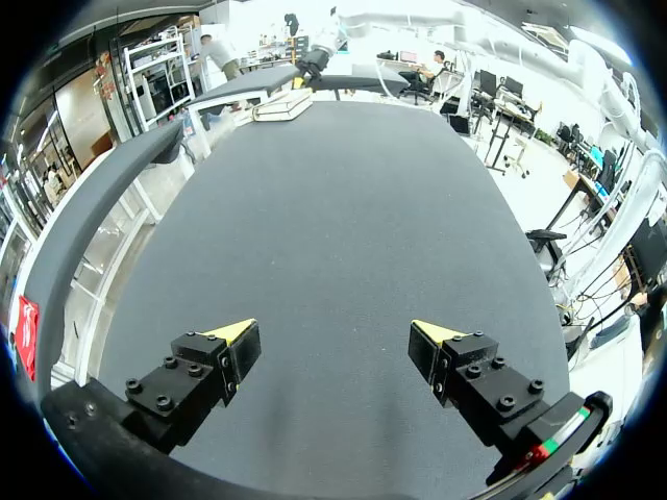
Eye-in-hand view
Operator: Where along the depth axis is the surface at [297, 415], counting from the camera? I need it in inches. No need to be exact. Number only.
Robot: 7
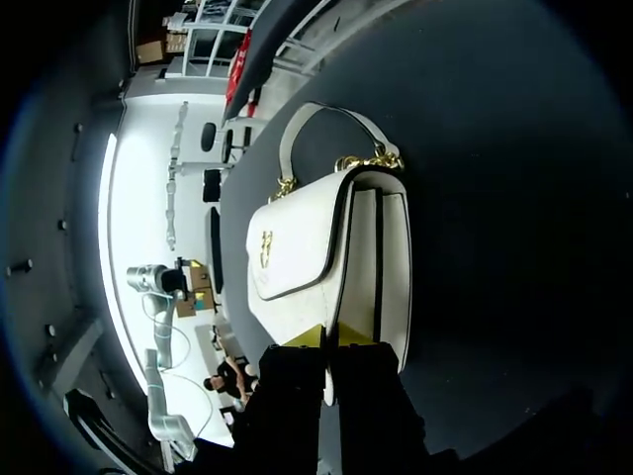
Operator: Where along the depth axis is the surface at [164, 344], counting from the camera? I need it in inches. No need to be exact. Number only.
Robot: 27
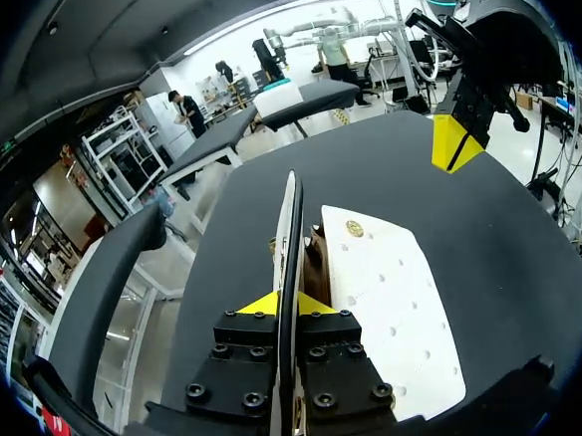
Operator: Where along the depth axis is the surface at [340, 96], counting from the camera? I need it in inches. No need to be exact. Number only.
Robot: 50
